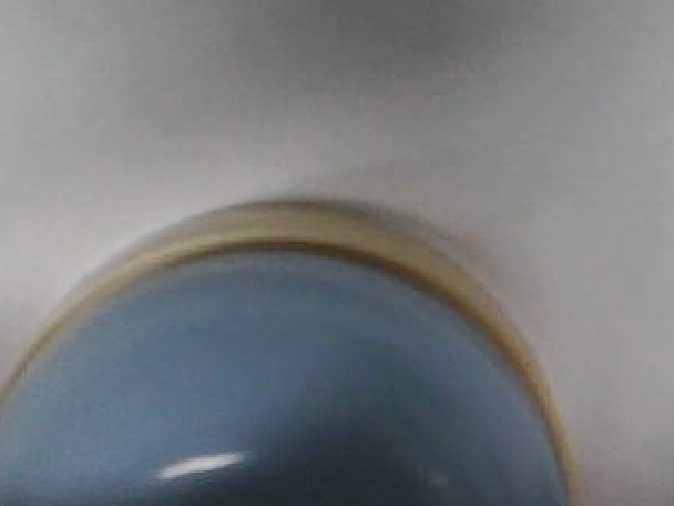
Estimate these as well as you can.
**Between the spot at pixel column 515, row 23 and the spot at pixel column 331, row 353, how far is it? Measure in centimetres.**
5

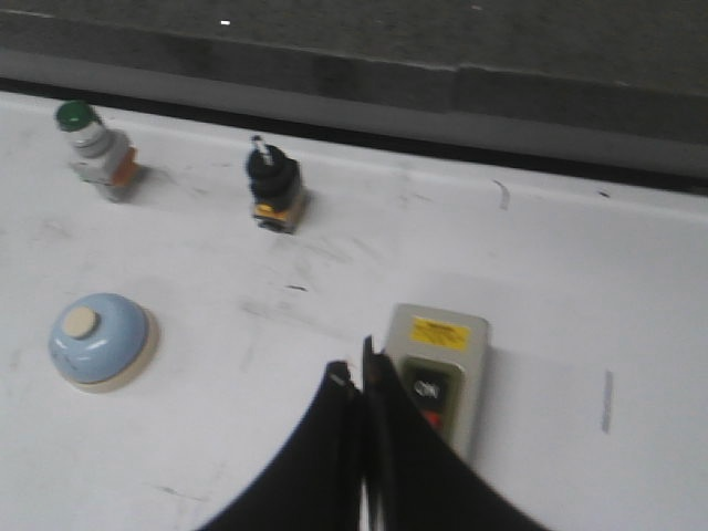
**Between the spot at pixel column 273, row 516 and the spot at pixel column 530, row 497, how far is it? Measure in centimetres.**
28

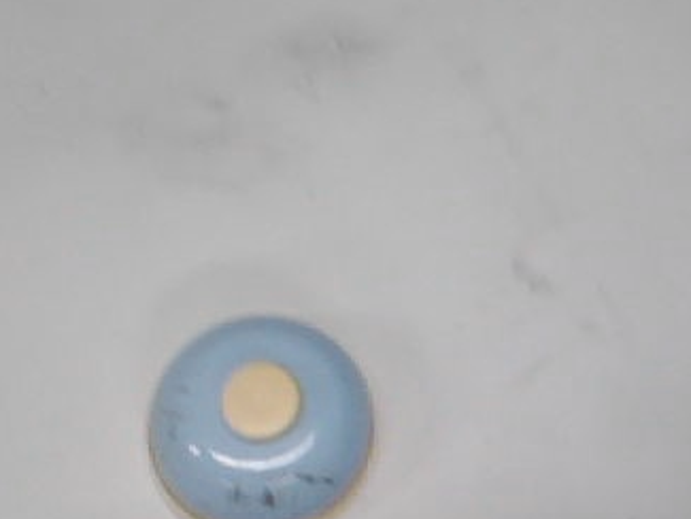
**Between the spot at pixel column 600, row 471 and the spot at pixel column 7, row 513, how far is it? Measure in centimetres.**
17

